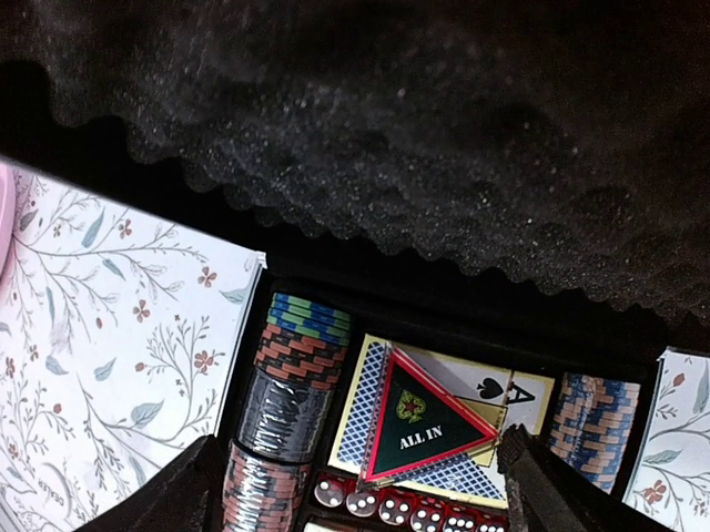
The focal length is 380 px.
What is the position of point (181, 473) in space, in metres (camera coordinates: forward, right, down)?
(0.070, -0.040, 0.047)

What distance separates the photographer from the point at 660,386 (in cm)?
15.9

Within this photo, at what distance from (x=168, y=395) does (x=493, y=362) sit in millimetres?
185

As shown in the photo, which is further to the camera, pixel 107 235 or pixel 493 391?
pixel 107 235

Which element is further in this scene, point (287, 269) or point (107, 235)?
point (107, 235)

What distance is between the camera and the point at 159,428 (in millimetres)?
197

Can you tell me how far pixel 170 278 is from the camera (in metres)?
0.218

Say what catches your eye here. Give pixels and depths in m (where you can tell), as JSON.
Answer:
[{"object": "card deck", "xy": [521, 395], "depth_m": 0.150}, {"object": "lid foam", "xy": [388, 133]}]

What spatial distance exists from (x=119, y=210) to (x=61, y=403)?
0.155 meters

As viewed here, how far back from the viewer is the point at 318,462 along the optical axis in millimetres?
161

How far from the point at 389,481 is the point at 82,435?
22.1 cm

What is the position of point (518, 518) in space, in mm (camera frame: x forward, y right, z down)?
(77, 42, 66)

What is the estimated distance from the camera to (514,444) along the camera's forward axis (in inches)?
3.34

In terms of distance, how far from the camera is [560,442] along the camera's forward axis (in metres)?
0.135

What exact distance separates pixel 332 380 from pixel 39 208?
313 millimetres

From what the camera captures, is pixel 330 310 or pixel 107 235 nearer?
pixel 330 310

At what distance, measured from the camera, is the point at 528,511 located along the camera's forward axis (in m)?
0.076

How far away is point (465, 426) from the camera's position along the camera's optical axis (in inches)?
5.83
